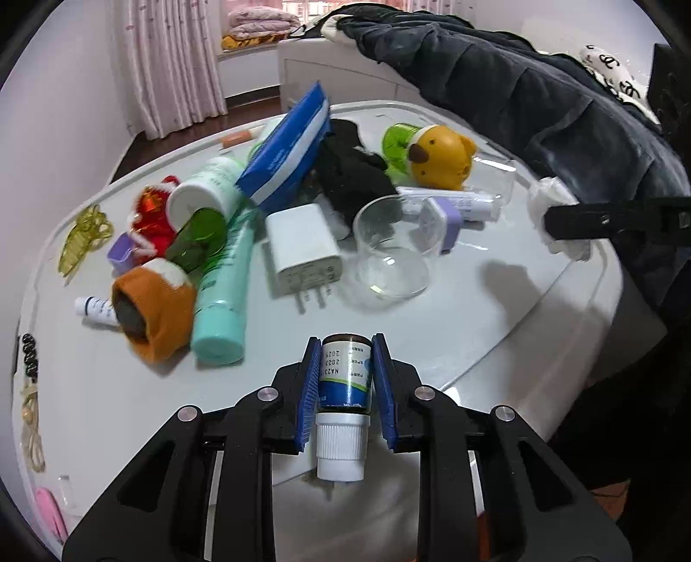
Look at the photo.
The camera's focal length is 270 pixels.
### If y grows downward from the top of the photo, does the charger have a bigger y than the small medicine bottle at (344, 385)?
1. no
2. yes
1

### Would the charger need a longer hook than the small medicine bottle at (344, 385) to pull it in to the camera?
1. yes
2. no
1

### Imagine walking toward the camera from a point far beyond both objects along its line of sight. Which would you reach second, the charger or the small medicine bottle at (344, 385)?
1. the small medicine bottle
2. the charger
1

